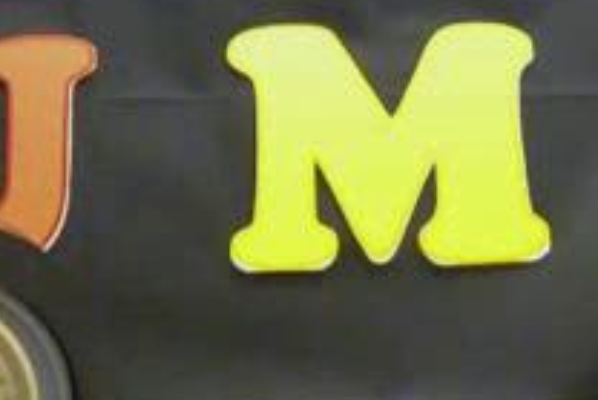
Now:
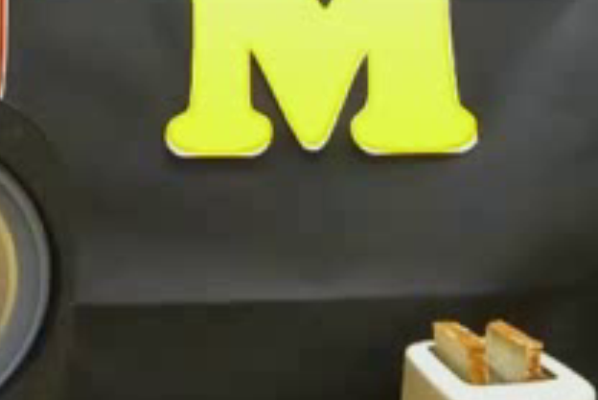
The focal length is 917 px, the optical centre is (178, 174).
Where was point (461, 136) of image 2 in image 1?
[534, 244]
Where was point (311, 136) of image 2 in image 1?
[379, 248]
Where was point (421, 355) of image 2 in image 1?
out of view
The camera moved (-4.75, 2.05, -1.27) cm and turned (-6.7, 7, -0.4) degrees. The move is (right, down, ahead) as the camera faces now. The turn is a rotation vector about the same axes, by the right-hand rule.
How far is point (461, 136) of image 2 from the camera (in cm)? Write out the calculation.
Same point in image 1: (534, 244)
Lens distortion: too large to triangulate
Estimated depth ≈ 95.4 cm
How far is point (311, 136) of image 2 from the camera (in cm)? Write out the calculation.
Same point in image 1: (379, 248)
Lens distortion: too large to triangulate
Estimated depth ≈ 94.5 cm
